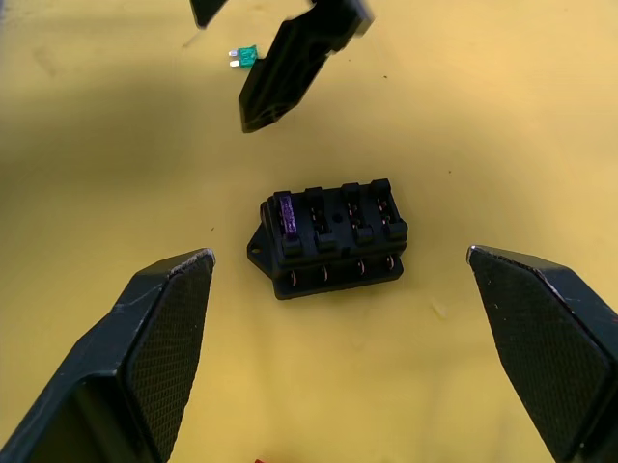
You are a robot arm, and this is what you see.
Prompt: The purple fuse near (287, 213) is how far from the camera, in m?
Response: Roughly 0.172 m.

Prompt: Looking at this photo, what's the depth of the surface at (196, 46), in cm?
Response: It's 25.2 cm away.

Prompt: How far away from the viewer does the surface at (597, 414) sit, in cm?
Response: Depth: 6.1 cm.

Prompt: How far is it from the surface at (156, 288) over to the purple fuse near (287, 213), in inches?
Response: 4.1 in or so.

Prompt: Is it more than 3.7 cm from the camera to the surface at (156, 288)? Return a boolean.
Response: True

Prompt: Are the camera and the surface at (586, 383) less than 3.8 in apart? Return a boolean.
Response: True

